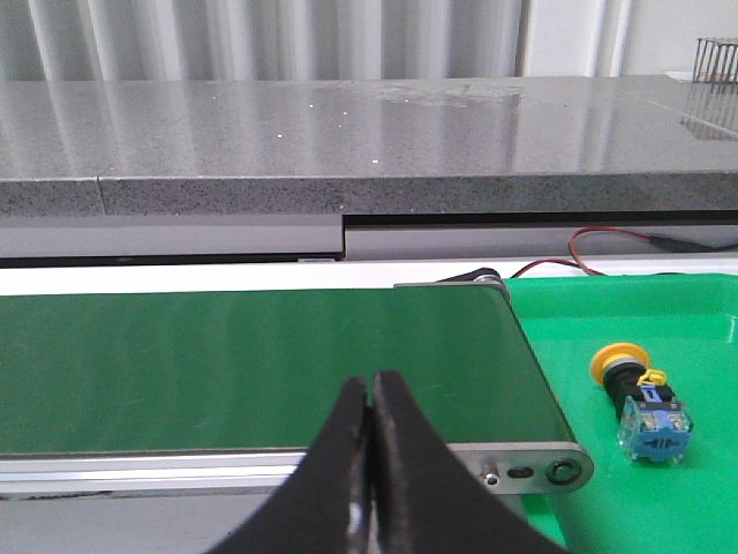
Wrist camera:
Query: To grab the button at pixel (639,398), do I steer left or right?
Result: right
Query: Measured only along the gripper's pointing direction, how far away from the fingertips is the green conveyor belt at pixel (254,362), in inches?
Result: 7.2
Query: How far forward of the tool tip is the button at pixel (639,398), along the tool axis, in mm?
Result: 197
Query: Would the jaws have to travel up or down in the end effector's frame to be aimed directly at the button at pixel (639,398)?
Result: down
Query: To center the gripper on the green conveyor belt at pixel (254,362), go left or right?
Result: left
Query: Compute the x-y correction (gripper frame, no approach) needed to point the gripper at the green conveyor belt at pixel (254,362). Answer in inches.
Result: left 2.6, down 3.7
